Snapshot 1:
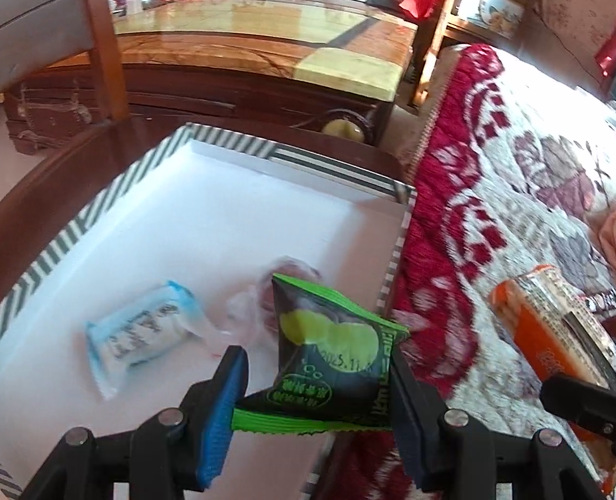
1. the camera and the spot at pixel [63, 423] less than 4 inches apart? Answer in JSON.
{"estimate": false}
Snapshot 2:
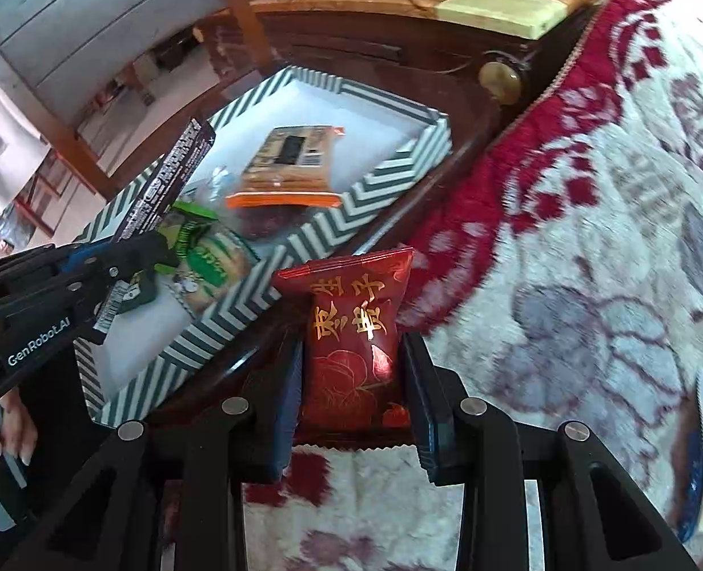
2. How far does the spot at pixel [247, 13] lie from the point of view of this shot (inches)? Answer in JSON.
{"estimate_in": 14.8}
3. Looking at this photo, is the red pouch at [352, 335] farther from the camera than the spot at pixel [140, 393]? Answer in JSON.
{"estimate": false}
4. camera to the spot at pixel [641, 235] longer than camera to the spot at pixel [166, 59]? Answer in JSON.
{"estimate": false}
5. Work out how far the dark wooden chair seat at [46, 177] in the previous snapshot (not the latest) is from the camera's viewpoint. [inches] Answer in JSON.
{"estimate_in": 11.3}
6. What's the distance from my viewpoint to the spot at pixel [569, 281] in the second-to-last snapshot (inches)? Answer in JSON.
{"estimate_in": 11.0}
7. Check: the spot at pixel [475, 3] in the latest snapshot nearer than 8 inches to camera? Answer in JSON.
{"estimate": false}
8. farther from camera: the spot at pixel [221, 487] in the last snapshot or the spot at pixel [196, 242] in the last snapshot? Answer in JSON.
{"estimate": "spot at pixel [196, 242] in the last snapshot"}
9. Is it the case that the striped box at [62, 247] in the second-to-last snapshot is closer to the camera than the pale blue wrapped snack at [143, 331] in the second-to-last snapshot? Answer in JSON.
{"estimate": false}
